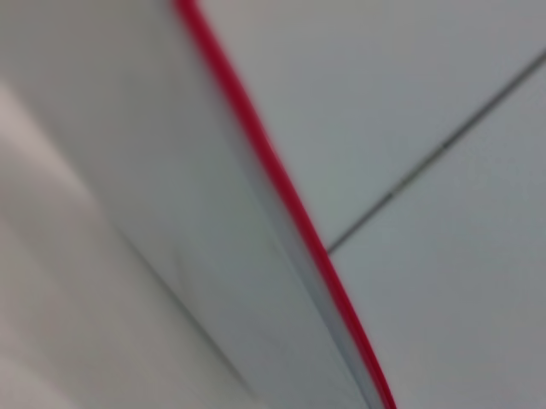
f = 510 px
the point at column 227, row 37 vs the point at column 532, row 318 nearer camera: The point at column 532, row 318.
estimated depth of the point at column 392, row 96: 312 mm.
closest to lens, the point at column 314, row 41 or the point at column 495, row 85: The point at column 495, row 85.
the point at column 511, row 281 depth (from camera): 287 mm.
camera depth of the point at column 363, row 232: 341 mm.
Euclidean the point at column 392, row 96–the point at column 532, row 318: 148 mm.
